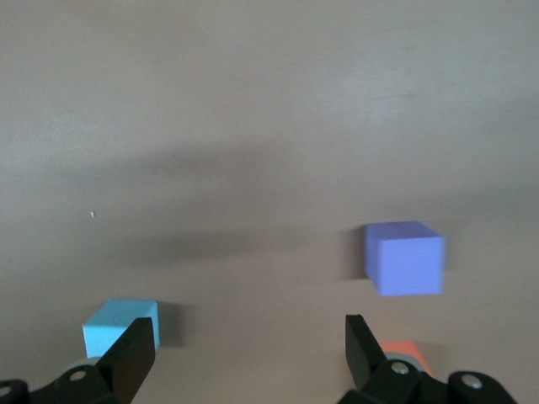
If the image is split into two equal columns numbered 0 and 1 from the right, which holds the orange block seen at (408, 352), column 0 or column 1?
column 0
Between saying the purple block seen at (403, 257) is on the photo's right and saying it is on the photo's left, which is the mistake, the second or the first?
the second
